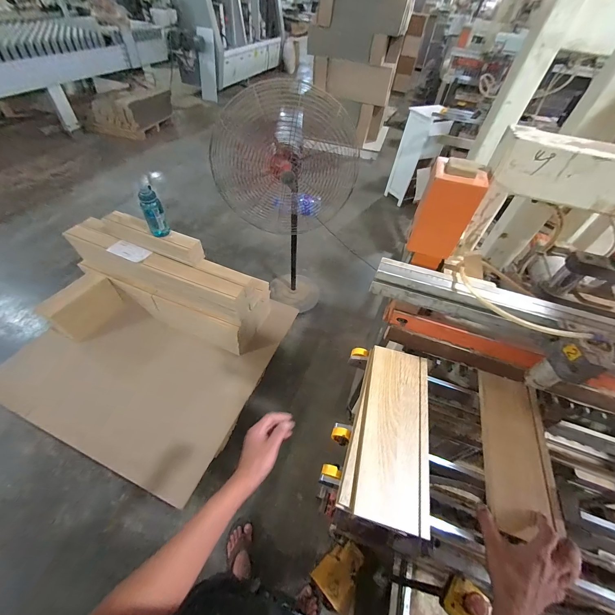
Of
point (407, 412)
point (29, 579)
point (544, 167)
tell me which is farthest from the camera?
point (29, 579)

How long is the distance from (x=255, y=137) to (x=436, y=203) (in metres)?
1.935

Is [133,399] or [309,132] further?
[133,399]

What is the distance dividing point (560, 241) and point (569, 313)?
0.507 meters

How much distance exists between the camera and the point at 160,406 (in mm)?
1330

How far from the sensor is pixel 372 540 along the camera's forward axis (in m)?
1.095

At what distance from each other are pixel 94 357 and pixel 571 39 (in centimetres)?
239.9

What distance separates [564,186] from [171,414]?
155.2cm

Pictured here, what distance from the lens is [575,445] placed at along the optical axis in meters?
0.680

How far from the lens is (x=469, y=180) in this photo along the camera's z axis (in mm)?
434

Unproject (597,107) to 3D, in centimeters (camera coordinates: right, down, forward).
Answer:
(69.1, -47.7, 65.9)

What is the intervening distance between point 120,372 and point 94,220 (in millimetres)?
808

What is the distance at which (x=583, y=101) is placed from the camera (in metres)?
0.687

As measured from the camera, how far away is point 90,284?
1.470 metres

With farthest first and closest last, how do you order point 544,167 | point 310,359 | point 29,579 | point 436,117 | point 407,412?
point 436,117, point 310,359, point 29,579, point 407,412, point 544,167

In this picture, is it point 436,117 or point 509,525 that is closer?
point 509,525

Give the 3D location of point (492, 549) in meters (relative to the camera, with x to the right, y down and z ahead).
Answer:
(0.277, 0.362, 0.413)

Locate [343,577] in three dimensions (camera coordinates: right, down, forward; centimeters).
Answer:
(13.5, 101.9, 104.1)

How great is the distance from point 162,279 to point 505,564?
158.5 cm

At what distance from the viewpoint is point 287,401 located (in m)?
1.654

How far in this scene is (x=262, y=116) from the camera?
185.0 centimetres

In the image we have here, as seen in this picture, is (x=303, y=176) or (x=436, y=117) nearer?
(x=303, y=176)

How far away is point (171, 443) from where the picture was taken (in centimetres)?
128.3
